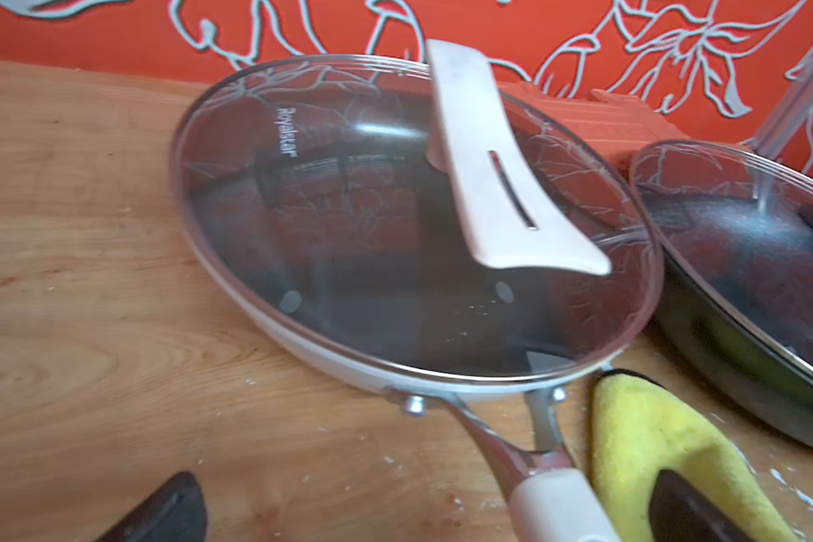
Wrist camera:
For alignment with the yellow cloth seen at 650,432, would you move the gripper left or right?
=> right
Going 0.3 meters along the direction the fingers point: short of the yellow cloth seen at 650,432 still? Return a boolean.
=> false
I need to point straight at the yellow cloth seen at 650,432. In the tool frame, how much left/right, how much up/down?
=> right 0.139 meters; down 0.136 meters
